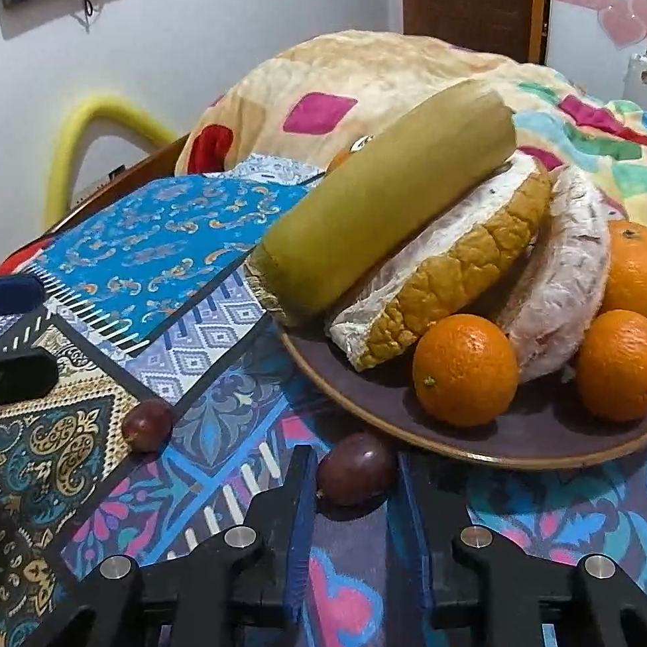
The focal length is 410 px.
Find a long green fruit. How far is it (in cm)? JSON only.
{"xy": [391, 200], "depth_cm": 12.8}
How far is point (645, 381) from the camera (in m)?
0.103
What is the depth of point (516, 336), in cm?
11.8
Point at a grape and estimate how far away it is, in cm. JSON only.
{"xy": [353, 469], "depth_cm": 11.3}
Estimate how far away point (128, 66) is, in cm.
88.8
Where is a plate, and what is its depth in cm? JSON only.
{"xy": [529, 437], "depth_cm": 11.9}
